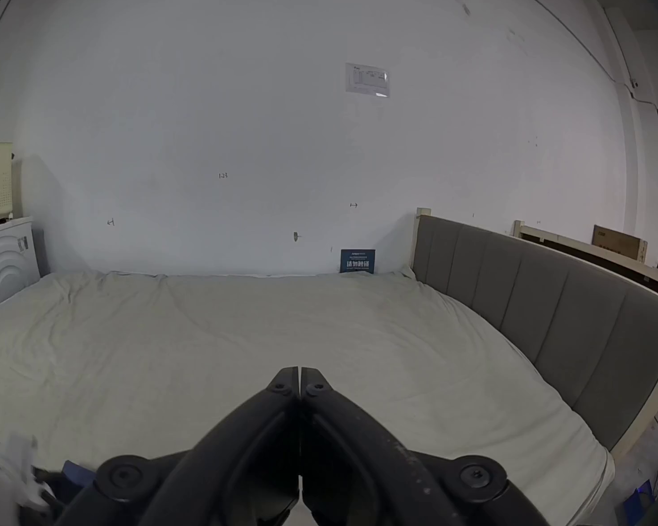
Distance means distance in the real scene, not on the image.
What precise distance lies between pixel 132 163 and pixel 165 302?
2.456ft

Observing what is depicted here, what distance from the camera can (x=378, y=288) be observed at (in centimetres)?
102.3

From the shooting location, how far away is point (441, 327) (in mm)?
718

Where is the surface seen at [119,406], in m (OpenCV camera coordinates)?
(-0.397, 0.286, 0.322)

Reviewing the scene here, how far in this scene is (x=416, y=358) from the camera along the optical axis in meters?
0.58

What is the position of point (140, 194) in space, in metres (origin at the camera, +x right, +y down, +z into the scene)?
(-0.905, -0.336, 0.968)

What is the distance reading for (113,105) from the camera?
79.4 cm

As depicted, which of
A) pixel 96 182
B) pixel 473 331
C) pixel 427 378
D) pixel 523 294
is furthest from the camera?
pixel 96 182

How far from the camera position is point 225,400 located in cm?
42.0

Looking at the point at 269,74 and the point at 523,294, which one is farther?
the point at 269,74

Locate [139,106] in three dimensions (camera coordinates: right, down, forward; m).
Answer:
(-0.904, -0.775, 0.838)

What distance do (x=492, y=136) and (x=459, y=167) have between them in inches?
14.33

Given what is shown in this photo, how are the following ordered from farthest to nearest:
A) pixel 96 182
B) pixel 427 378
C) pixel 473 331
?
pixel 96 182, pixel 473 331, pixel 427 378

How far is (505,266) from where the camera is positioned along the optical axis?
636 millimetres

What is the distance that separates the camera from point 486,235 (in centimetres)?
73.3

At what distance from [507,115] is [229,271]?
192.8 centimetres

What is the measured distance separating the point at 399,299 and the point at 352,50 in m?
1.20

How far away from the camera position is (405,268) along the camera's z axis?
4.071 ft

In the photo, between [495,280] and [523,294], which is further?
[495,280]

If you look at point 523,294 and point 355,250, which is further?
point 355,250

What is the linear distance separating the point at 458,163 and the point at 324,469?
1510 mm

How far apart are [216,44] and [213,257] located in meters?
1.08

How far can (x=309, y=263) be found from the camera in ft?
4.03
